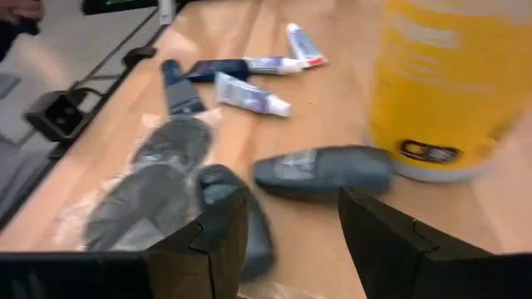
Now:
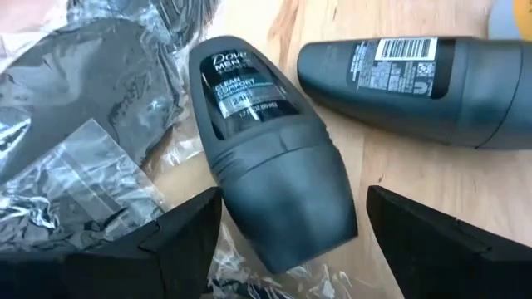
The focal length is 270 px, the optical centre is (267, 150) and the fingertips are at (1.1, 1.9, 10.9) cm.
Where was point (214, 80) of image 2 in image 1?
[204, 188]
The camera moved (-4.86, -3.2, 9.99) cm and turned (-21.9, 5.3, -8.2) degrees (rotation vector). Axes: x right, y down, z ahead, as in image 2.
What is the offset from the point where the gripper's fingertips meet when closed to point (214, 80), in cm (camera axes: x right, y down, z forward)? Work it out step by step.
Same point in image 1: (204, 188)
Lens distortion: small
Without the rotation = (204, 188) rotated by (21.9, -5.3, 8.2) degrees = (177, 71)
Disparity in x = 177 − 214 = -37 px
Pixels from centre = 177 − 267 = -90 px
Depth = (focal length × move right − pixels from centre × move ahead) ÷ disparity = (270 × (-4.86) − (-90) × 9.99) ÷ (-37) = (-1312.2 − (-899.1)) ÷ (-37) = -413.1 ÷ (-37) = 11.2 cm
Right of the camera = (x − centre x) × depth ÷ focal length = (214 − 267) × 11.2 ÷ 270 = -2.2 cm
Down from the camera = (y − centre y) × depth ÷ focal length = (80 − 150) × 11.2 ÷ 270 = -2.9 cm
From the fingertips = (right, down, depth) − fingertips = (-2.2, -2.9, 11.2) − (1.1, 1.9, 10.9) = (-3.3, -4.8, 0.3) cm
Between the fingers? no
